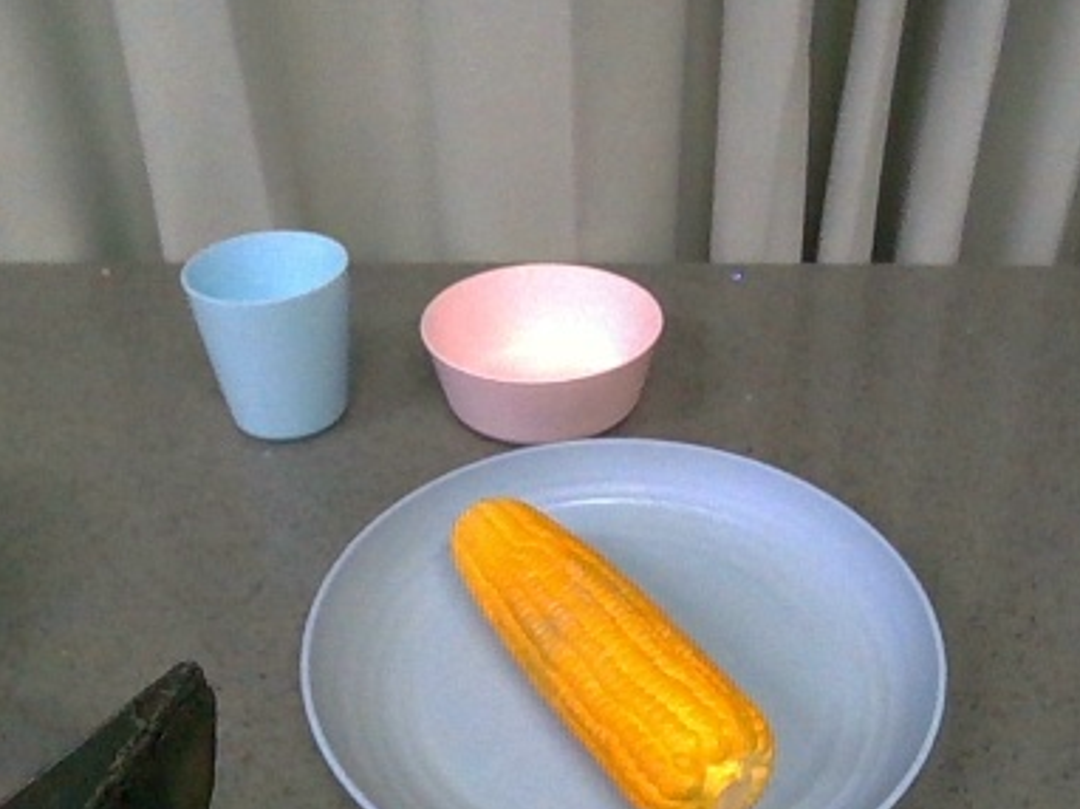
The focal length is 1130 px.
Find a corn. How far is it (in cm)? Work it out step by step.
Pixel: (634, 691)
Edge pixels: (554, 712), (658, 608)
Size in the image = √((658 - 554)² + (712 - 608)²) = 147 px
Actual size ≈ 4.9 cm
Distance = focal length × actual size / size in the image = 1130 × 4.9 / 147 = 37.7 cm
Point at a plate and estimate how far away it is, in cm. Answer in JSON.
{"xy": [793, 592], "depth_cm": 45.2}
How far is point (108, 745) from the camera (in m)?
0.085
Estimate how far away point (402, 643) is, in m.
0.425
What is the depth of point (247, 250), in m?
0.570
